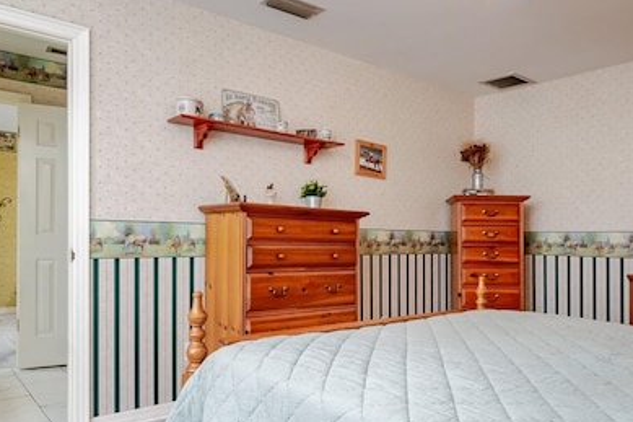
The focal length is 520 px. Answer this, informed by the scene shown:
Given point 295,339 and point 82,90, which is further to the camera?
point 82,90

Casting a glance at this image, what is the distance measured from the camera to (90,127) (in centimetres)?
295

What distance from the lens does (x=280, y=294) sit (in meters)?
2.98

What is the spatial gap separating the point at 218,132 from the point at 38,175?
1917 mm

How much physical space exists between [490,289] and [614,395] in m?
3.18

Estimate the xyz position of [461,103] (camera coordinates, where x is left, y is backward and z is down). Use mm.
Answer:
(-1377, -4873, -1009)

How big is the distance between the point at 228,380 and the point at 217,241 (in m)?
1.83

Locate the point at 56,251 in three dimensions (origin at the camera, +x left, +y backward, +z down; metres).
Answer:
(2.11, -4.46, 0.34)

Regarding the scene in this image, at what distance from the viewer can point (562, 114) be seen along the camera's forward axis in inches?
170

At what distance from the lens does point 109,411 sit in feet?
9.64

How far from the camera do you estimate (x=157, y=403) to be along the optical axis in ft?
10.2

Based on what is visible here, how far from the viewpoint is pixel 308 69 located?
152 inches

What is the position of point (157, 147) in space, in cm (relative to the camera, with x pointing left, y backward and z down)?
(93, -318, -37)

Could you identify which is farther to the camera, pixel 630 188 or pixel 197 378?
pixel 630 188

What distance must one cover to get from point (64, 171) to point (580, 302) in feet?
14.4

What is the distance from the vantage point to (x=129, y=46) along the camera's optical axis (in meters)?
3.11

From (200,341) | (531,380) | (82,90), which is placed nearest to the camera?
(531,380)

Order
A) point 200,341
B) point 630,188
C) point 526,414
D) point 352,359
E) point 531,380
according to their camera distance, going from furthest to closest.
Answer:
1. point 630,188
2. point 200,341
3. point 352,359
4. point 531,380
5. point 526,414

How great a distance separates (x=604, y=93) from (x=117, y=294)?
12.6 feet

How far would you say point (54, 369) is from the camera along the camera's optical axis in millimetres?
4306

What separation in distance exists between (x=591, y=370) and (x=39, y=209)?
436cm

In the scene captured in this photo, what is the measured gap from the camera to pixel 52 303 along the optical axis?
442 centimetres

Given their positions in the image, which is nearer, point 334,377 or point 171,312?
point 334,377
